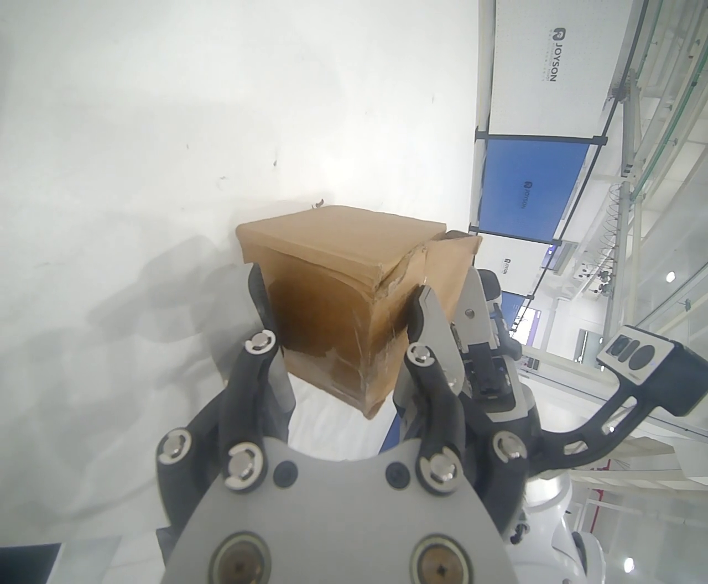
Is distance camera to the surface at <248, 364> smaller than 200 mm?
yes
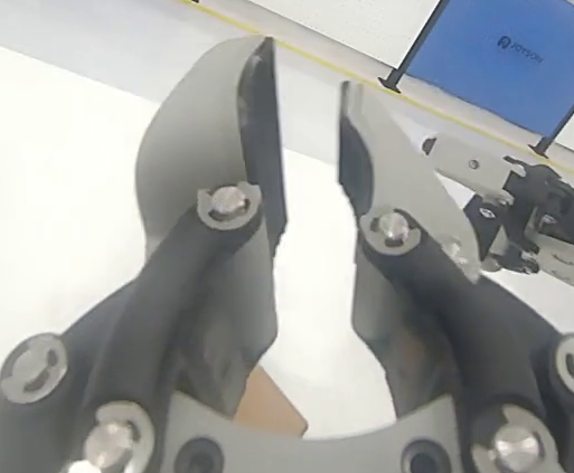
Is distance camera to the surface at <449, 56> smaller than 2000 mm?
no
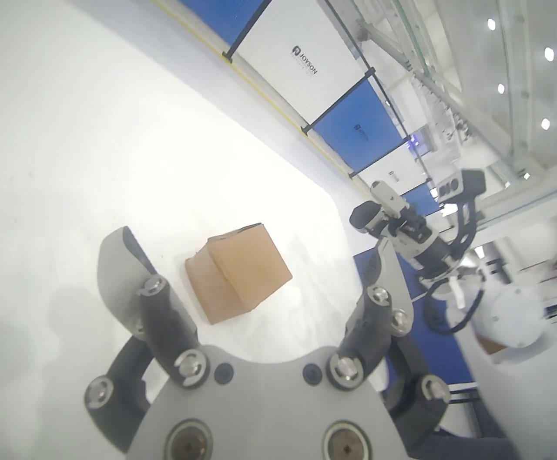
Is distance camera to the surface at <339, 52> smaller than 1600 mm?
no
